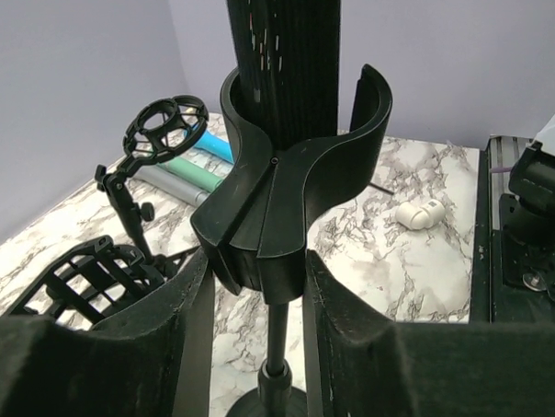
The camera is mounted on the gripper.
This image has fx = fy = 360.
Note to self: check how much farther point <207, 55> is from the camera than point <266, 204>.
Answer: Close to 30.4 inches.
I'm wondering how far point <34, 71> is from point <54, 79>.
Answer: My estimate is 1.4 inches.
Give me the range from the camera to point <217, 216>.
Answer: Estimated at 4.7 inches.
Need to know if point <34, 71> is further from the camera than point <61, 279>. Answer yes or no.
Answer: yes
Guess how far point <54, 79> is from the lens.
Answer: The camera is 25.1 inches from point <54, 79>.
What's the length of the vector from point <266, 204> to point <61, 279>?
Answer: Roughly 7.4 inches in a straight line.
What's the camera's distance to point <120, 193>?
Answer: Maybe 14.7 inches.
Give the 3D distance separating point <120, 193> and point <207, 55>.
Answer: ~25.0 inches
